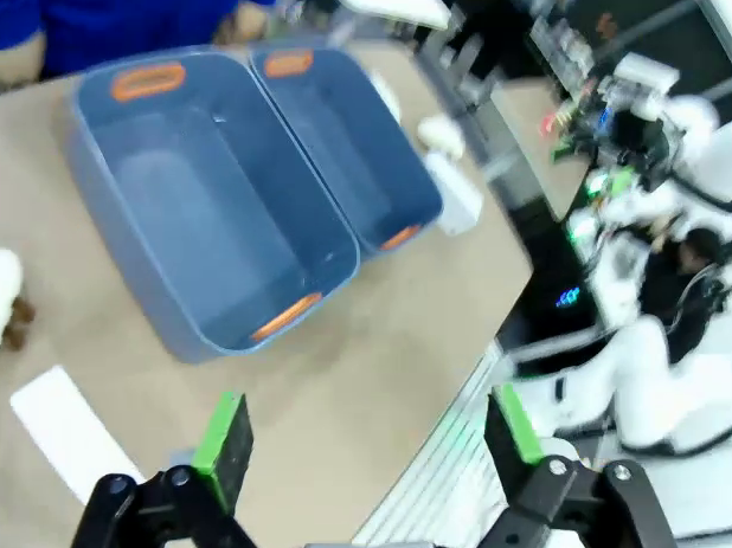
Operator: distance camera the spot at column 590, row 519
(Unit: inches) Digits only.
Robot: 3.5
Operator: Which of the spot at column 10, row 141 and the spot at column 461, row 73 is at the front, depth-wise?
Robot: spot at column 10, row 141
Operator: What distance is the spot at column 338, row 39 from the camera at? (Unit: inches) Digits only.
Robot: 46.1
Operator: What's the as-the-crow-flies distance from the spot at column 590, row 519 to the spot at column 338, row 39? (Unit: inches) Digits only.
Robot: 52.7
Operator: Of the spot at column 262, row 533 and the spot at column 488, row 227, which one is farther from the camera?
Robot: spot at column 488, row 227
Operator: How much distance separates the camera from the spot at column 239, row 255? (Unit: inches) Digits only.
Robot: 17.3
